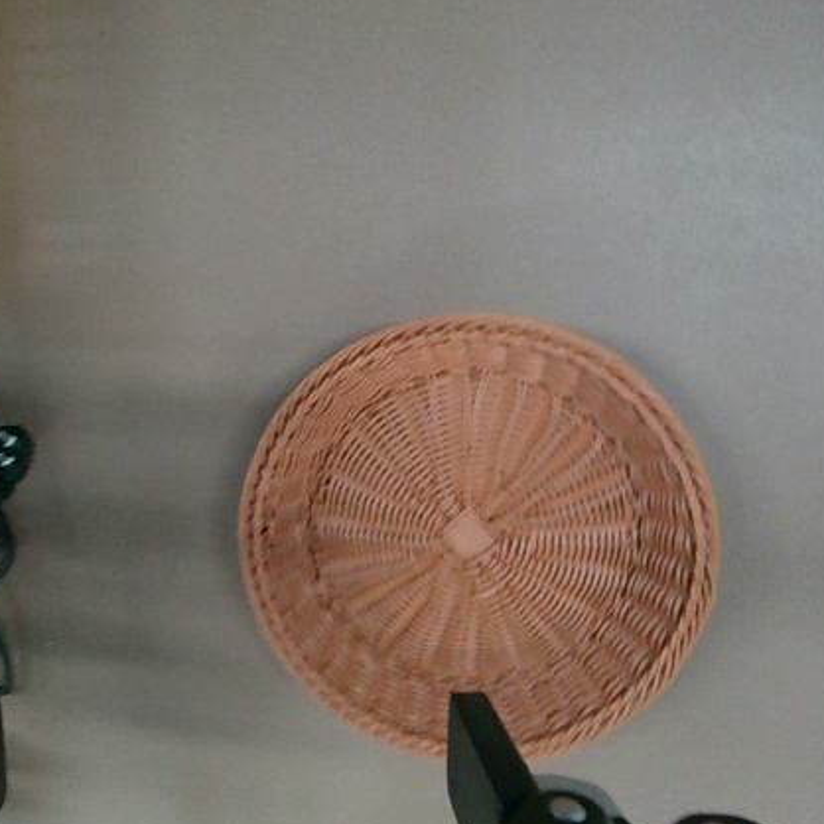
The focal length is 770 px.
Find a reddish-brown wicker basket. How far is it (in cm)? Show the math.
Location: (481, 509)
Opposite edges: (241, 536), (718, 536)
Span in the image = 718 - 241 = 477 px
True span ≈ 28.9 cm
Distance = focal length × true span / span in the image = 770 × 28.9 / 477 = 46.7 cm
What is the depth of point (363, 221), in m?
0.49
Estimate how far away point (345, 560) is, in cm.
53.5
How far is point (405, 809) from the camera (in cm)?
58.7
